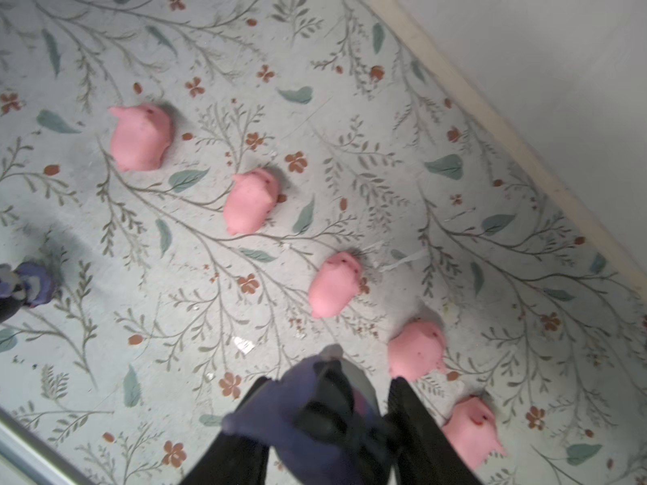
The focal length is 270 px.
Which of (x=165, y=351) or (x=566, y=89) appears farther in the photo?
(x=165, y=351)

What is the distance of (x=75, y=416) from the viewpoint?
21.1 cm

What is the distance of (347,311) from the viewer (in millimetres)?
217

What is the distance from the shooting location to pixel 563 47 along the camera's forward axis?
0.152m

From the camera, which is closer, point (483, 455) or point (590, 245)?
point (483, 455)

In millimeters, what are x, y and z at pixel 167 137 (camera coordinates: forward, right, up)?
(199, -112, 71)

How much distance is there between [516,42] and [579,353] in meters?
0.233

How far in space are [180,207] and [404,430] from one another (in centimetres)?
20.2

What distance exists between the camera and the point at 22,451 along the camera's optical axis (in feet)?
0.691

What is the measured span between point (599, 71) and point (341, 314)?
0.716ft

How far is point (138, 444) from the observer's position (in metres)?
0.213

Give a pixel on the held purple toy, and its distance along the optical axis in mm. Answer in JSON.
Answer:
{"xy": [286, 419], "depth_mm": 73}

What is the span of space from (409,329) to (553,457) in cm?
16.7

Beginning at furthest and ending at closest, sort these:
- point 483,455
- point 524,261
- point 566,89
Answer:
point 524,261, point 483,455, point 566,89

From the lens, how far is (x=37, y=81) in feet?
0.673

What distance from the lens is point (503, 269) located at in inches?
8.68

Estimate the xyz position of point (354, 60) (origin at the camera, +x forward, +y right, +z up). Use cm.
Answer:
(21.3, 2.5, 13.6)

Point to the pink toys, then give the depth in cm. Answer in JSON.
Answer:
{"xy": [336, 283], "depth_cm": 19.1}

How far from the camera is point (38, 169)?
0.678ft
